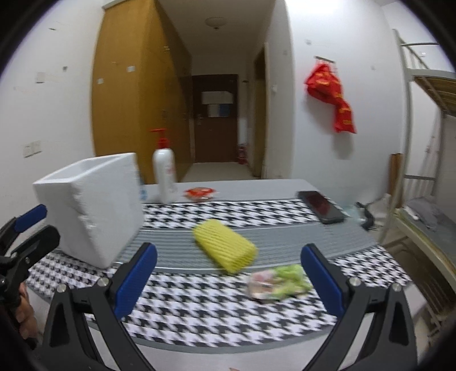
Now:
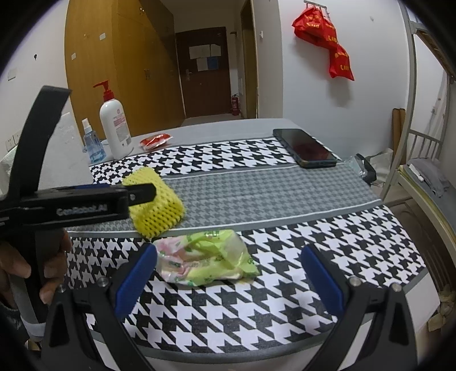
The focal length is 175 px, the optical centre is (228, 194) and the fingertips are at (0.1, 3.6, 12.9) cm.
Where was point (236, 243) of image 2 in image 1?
[300, 271]
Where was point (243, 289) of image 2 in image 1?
[303, 299]
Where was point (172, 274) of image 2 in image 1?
[263, 293]
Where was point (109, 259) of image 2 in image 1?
[197, 290]
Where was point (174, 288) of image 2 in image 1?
[260, 304]
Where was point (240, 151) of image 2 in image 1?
[276, 210]
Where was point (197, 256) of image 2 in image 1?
[280, 281]
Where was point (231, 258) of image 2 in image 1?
[300, 280]
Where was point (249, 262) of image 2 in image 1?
[306, 282]
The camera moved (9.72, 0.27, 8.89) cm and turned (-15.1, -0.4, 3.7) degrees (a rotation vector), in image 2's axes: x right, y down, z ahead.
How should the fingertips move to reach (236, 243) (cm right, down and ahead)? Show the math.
Same point in image 1: (300, 271)
Lens distortion: too large to triangulate
Estimated depth ≈ 12.8 cm
Right of the camera = (x − centre x) × depth ÷ focal length = (236 − 228) × 12.8 ÷ 175 = 0.6 cm
Down from the camera = (y − centre y) × depth ÷ focal length = (243 − 194) × 12.8 ÷ 175 = 3.6 cm
From the fingertips = (right, down, depth) − fingertips = (0.6, 3.6, 12.8) − (0.1, 3.6, 12.9) = (0.5, 0.0, -0.1) cm
Is that point where the fingertips would close? yes
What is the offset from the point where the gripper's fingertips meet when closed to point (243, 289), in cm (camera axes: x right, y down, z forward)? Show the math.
Same point in image 1: (303, 299)
Lens distortion: too large to triangulate
Estimated depth ≈ 12.7 cm
Right of the camera ≈ 1.2 cm
Down from the camera ≈ 7.8 cm
From the fingertips = (right, down, depth) − fingertips = (1.2, 7.8, 12.7) − (0.1, 3.6, 12.9) = (1.1, 4.2, -0.2) cm
Is that point where the fingertips would close? no
